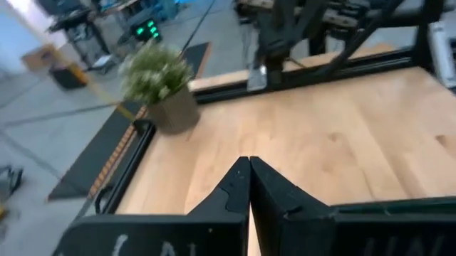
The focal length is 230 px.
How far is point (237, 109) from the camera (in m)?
0.65
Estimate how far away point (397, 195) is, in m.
0.35
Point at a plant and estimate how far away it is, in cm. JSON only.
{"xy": [155, 72], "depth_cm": 51.9}
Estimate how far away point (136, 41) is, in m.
4.28
